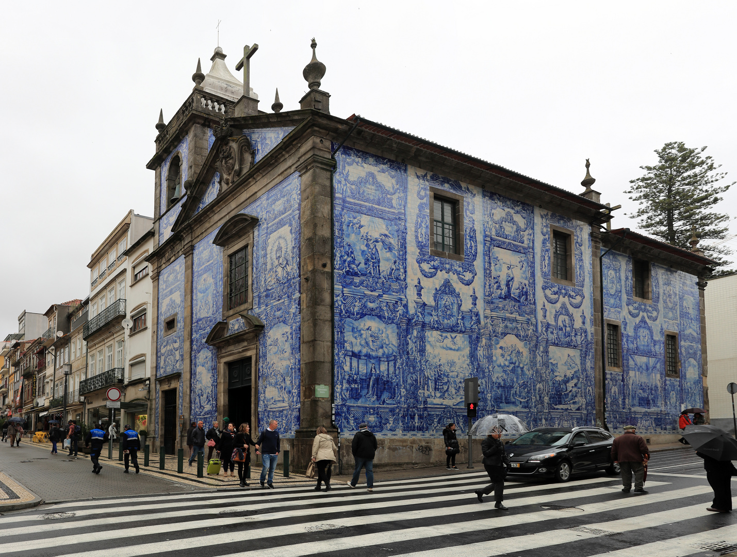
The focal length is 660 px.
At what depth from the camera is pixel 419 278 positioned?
19656 mm

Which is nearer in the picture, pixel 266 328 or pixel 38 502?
pixel 38 502

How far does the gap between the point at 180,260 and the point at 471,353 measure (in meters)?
13.5

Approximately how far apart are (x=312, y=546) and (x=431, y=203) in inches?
559

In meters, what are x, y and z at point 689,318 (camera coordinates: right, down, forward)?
(15.30, 1.90, 31.27)

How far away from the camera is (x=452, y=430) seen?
60.2 ft

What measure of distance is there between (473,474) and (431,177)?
9055 millimetres

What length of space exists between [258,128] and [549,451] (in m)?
13.6

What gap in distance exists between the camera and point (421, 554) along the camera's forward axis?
7.30 metres

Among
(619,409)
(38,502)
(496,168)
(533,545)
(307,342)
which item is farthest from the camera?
(619,409)

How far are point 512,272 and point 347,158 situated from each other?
288 inches

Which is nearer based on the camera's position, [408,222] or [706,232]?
[408,222]

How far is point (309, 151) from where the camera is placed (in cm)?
1834

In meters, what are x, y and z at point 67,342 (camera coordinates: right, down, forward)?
(-24.78, 5.28, 54.03)

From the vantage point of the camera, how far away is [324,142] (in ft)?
60.5

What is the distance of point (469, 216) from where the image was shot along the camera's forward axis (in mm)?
21500

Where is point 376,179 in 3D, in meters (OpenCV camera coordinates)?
(0.23, -2.92, 19.31)

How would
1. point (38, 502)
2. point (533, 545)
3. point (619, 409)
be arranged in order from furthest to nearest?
point (619, 409), point (38, 502), point (533, 545)

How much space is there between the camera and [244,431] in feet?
50.3

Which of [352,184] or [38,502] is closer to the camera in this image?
[38,502]

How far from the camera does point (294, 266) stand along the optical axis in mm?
18688

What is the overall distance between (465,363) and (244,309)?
7.24m

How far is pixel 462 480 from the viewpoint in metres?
15.4
